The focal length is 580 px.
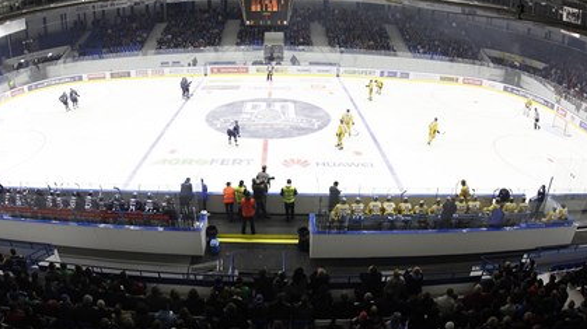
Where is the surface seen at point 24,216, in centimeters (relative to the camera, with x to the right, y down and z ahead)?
(-800, 154, 1712)

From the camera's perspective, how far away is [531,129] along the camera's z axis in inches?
1109

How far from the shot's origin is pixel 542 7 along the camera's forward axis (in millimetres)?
41379

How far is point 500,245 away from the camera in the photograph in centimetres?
1700

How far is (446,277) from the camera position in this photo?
1399cm

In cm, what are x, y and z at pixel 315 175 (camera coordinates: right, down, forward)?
(81, 41, 2147)

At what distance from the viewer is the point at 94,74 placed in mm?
36953

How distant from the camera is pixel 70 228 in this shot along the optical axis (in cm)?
1662

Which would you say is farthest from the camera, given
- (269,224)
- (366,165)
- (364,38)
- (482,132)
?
(364,38)

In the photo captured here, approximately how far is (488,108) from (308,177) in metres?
14.7

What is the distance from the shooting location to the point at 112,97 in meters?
33.0

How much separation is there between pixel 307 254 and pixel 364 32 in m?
33.3

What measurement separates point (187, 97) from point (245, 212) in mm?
16691

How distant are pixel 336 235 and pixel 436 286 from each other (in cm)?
321

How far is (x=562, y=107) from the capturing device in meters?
30.7

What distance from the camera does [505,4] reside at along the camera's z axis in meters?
42.0

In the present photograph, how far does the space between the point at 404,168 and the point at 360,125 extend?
18.8 ft

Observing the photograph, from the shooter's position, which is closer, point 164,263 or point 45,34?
point 164,263

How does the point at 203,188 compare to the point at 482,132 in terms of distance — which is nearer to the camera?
the point at 203,188

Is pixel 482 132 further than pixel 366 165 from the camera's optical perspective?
Yes

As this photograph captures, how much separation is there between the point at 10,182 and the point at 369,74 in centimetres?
2321

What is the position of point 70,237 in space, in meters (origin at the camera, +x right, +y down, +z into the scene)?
(-6.44, 2.11, 16.72)

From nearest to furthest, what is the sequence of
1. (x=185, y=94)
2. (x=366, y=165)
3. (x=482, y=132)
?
(x=366, y=165) < (x=482, y=132) < (x=185, y=94)
